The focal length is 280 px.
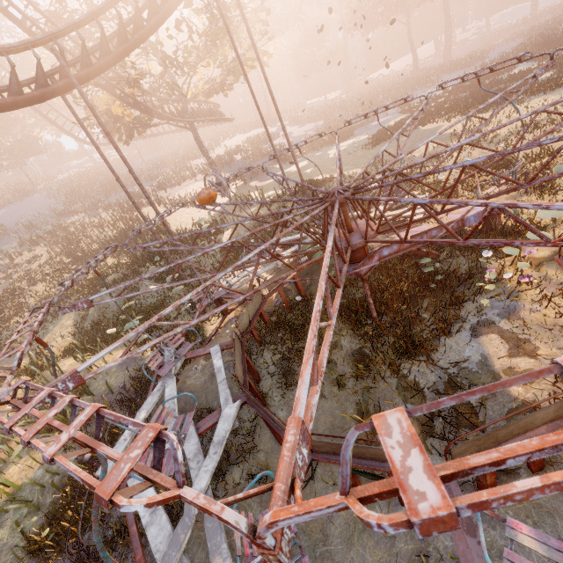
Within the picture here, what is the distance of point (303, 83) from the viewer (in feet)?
188

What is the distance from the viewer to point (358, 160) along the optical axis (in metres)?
19.4

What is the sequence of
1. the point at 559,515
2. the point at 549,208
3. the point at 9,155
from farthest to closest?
the point at 9,155, the point at 559,515, the point at 549,208

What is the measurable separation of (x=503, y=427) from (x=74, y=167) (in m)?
89.0

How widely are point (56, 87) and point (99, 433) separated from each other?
13.0 meters

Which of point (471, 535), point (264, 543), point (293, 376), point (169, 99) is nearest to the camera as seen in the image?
point (264, 543)

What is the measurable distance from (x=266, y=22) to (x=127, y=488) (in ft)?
98.6

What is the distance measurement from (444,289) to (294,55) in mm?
65434

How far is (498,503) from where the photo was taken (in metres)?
0.58

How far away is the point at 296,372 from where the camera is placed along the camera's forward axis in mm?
7133

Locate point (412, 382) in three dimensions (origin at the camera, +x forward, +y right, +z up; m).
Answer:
(5.23, 2.43, -1.87)

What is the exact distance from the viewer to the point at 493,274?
5340mm

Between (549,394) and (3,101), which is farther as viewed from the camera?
(3,101)

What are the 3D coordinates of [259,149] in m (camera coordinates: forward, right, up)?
(35.97, -2.87, 16.80)

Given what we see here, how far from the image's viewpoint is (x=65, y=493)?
672 centimetres

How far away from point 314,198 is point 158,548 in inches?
237

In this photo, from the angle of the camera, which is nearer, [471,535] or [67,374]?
[67,374]

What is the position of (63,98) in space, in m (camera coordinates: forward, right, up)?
(10.80, -8.35, 7.03)

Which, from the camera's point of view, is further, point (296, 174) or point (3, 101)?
point (296, 174)

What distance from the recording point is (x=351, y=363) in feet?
20.9

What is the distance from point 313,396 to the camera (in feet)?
5.04

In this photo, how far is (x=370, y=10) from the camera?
47219mm

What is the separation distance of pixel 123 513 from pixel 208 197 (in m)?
6.97
